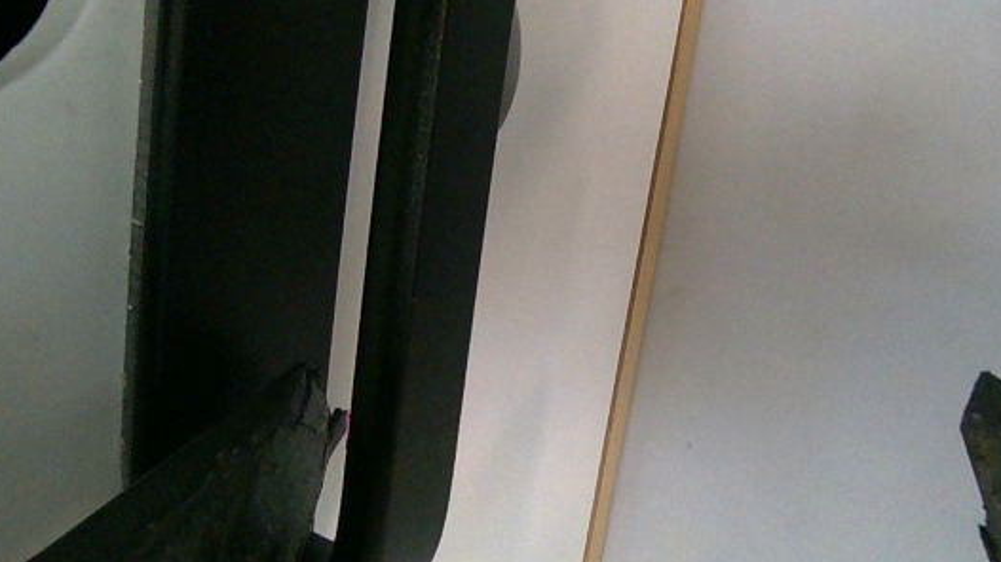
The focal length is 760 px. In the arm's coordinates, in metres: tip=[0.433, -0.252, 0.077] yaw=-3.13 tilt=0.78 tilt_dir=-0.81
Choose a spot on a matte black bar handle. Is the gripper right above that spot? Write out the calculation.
Matte black bar handle: pixel (439, 183)
Where the gripper would land: (858, 358)
Offset right in the image: about -0.004 m
Offset up in the image: about 0.029 m
Image right, in the arm's axes = (cos(yaw), sin(yaw)) = (cos(-3.13), sin(-3.13)) = (-1.000, -0.012)
Image up, in the arm's axes = (-sin(yaw), cos(yaw)) = (0.012, -1.000)
Move = offset right * image right + offset up * image up = -0.004 * (-1.000, -0.012) + 0.029 * (0.012, -1.000) = (0.004, -0.029) m
New position = tip + move = (0.433, -0.252) + (0.004, -0.029) = (0.437, -0.281) m
Length of the move = sqrt(0.004^2 + (-0.029)^2) = 0.029 m
Lined up (within 0.02 m)? 0.029 >= 0.02, so no
